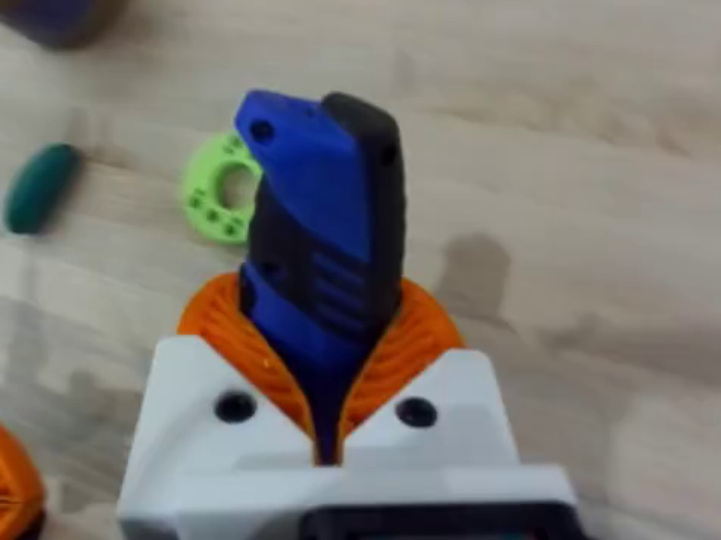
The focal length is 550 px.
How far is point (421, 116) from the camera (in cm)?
41.1
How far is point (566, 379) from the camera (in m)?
0.357
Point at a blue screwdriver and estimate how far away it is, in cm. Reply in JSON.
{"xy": [326, 208], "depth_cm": 14.3}
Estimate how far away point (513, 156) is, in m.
0.388
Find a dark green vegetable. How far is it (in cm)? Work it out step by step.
Position in the image: (42, 187)
Edges: (10, 231), (70, 145)
Size in the image = sqrt((70 - 10)^2 + (231 - 145)^2) = 105 px
Actual size: about 8.9 cm
Depth = focal length * actual size / size in the image = 550 * 8.9 / 105 = 46.6 cm
